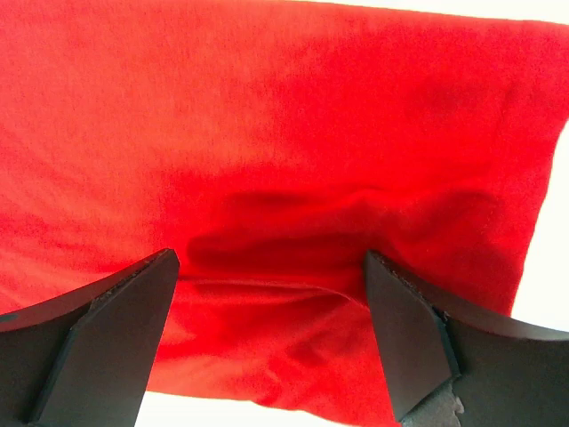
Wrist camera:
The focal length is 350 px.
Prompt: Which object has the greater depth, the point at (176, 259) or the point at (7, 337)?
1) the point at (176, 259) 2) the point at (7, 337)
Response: 1) the point at (176, 259)

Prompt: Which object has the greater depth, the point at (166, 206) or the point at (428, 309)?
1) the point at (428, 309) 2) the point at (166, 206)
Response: 2) the point at (166, 206)

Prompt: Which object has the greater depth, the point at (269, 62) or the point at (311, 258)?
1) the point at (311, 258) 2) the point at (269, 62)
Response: 1) the point at (311, 258)

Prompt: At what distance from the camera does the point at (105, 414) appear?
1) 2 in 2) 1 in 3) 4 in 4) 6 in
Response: 3) 4 in

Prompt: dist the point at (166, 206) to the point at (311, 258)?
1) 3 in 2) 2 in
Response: 1) 3 in

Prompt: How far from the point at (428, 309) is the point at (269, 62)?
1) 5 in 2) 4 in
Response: 2) 4 in

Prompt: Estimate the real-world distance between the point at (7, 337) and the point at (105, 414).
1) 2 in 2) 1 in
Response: 1) 2 in

